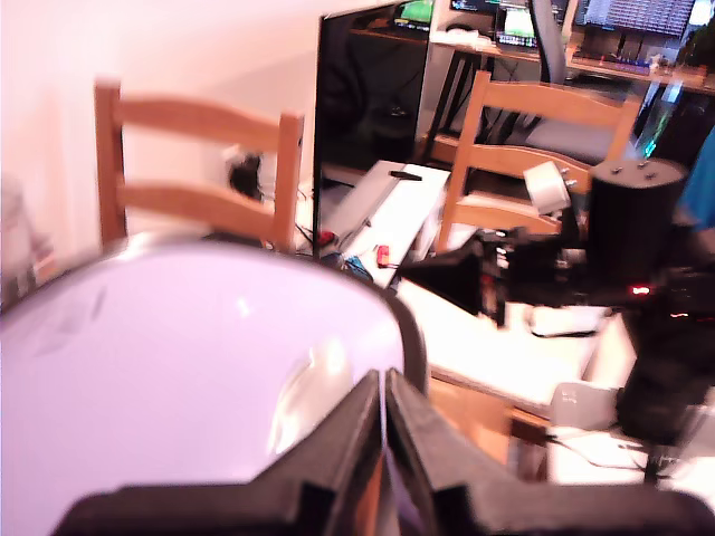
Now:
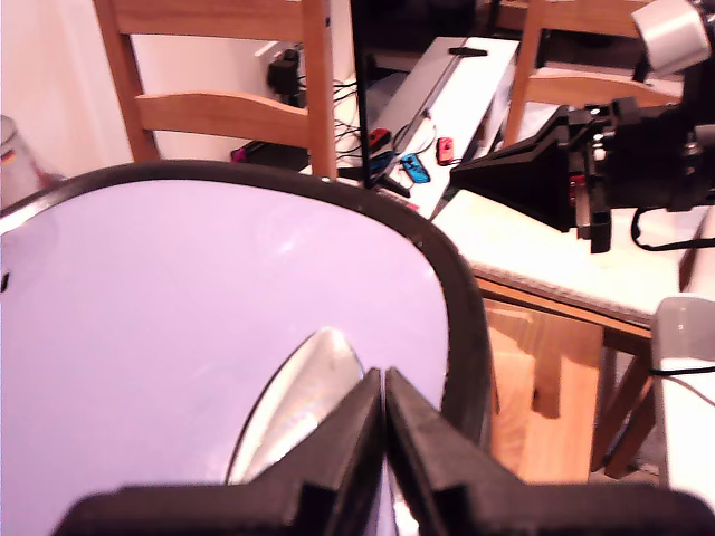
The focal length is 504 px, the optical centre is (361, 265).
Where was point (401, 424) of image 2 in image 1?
on the gripper
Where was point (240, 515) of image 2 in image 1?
on the gripper
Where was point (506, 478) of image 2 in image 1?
on the gripper
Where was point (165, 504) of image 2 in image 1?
on the gripper
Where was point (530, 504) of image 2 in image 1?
on the gripper
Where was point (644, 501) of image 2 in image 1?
on the gripper
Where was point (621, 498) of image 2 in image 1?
on the gripper
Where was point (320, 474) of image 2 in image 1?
on the gripper
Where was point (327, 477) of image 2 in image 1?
on the gripper
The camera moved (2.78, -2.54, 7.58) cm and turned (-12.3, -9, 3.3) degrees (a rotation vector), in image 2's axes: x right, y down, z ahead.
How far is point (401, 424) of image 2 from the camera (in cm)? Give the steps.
In image 1: it moves with the camera, so can't triangulate
Estimated depth ≈ 10.0 cm
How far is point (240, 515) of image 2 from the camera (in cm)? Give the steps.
In image 1: it moves with the camera, so can't triangulate
Estimated depth ≈ 5.4 cm
